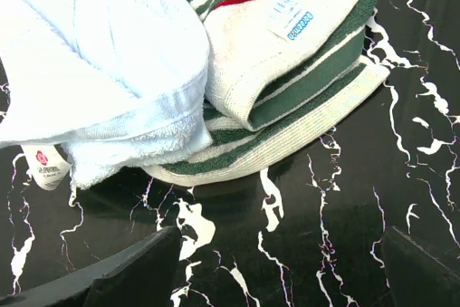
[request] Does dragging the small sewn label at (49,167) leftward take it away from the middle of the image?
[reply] yes
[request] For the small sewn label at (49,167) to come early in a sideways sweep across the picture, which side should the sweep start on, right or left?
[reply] left
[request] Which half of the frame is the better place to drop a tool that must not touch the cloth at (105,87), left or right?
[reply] right
